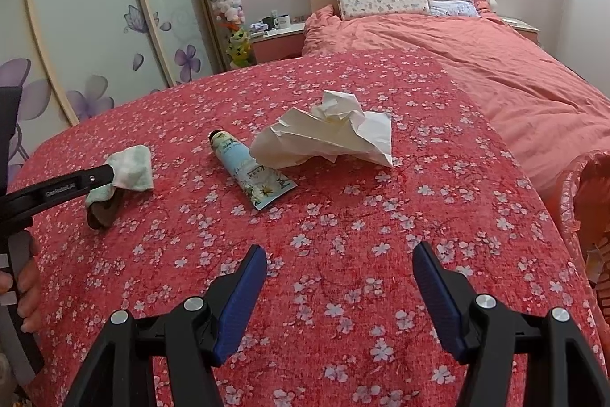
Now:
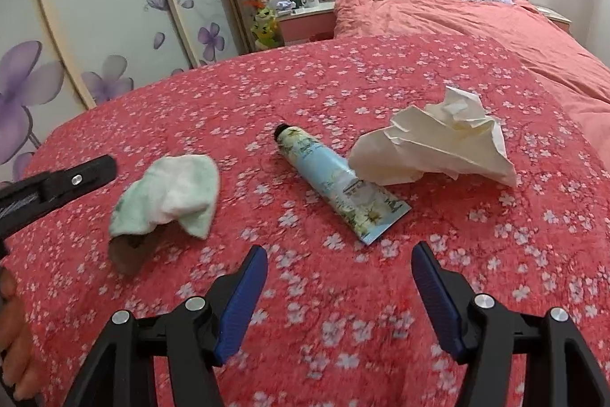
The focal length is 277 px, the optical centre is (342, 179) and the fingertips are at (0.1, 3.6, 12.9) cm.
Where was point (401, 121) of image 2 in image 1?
[285, 119]
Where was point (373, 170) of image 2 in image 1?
[265, 157]
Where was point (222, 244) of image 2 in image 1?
[166, 216]
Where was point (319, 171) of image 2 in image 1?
[233, 161]
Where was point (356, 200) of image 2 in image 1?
[255, 180]
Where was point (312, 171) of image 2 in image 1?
[229, 162]
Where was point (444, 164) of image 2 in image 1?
[319, 149]
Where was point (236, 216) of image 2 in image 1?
[177, 198]
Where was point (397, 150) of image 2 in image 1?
[279, 140]
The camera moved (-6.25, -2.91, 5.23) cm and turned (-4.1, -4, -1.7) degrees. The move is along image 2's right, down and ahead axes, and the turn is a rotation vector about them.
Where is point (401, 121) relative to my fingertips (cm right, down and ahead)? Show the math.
Match in image 1: (285, 119)
Lens distortion: small
With the camera's turn undone = (285, 119) rotated by (4.1, 4, 1.7) degrees = (306, 97)
Parallax in x = 306 - 401 = -95 px
Pixels from centre = 306 - 342 = -36 px
Depth = (focal length * move right - pixels from centre * move ahead) / parallax = (277 * (-6.25) - (-36) * 5.23) / (-95) = (-1731.25 - (-188.28)) / (-95) = -1542.97 / (-95) = 16.2 cm
Right of the camera: about 3.6 cm
Down from the camera: about -3.5 cm
Offset = (right, down, depth) - fingertips = (3.6, -3.5, 16.2) - (0.1, 3.6, 12.9) = (3.5, -7.1, 3.3) cm
Between the fingers? no
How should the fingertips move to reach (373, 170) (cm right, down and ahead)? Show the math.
Match in image 1: (265, 157)
Lens distortion: small
With the camera's turn undone = (265, 157) rotated by (4.1, 4, 1.7) degrees = (286, 135)
Parallax in x = 286 - 373 = -87 px
Pixels from centre = 286 - 342 = -56 px
Depth = (focal length * move right - pixels from centre * move ahead) / parallax = (277 * (-6.25) - (-56) * 5.23) / (-87) = (-1731.25 - (-292.88)) / (-87) = -1438.37 / (-87) = 16.5 cm
Right of the camera = (x - centre x) * depth / focal length = (373 - 342) * 16.5 / 277 = 1.8 cm
Down from the camera = (y - centre y) * depth / focal length = (170 - 179) * 16.5 / 277 = -0.5 cm
Offset = (right, down, depth) - fingertips = (1.8, -0.5, 16.5) - (0.1, 3.6, 12.9) = (1.7, -4.1, 3.6) cm
Between the fingers? no
